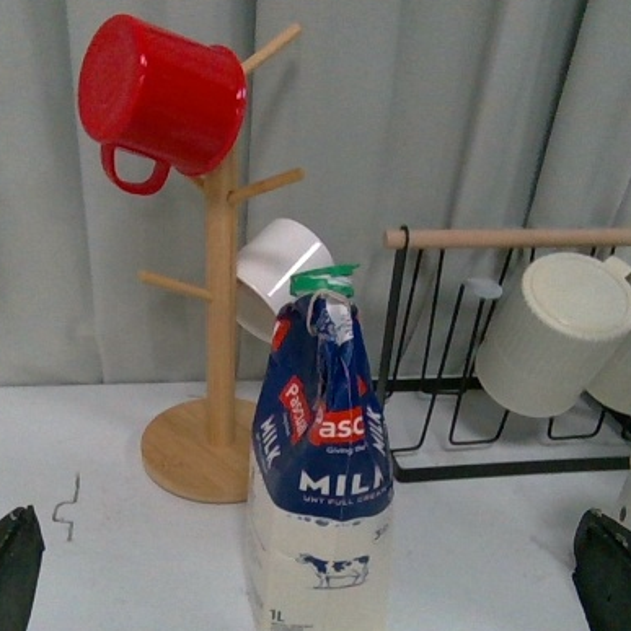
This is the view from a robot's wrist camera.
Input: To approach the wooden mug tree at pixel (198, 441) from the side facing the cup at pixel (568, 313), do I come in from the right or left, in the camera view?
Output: Right.
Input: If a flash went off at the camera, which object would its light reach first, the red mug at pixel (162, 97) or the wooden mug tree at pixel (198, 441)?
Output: The red mug.
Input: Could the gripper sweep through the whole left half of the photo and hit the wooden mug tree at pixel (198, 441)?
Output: Yes.
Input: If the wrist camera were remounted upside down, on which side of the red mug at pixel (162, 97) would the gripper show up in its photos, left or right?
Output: Left.
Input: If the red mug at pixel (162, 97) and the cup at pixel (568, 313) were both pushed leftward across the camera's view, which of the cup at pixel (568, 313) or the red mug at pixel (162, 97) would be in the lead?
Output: The red mug.
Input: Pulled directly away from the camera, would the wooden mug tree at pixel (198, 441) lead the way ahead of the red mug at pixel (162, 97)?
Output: Yes.
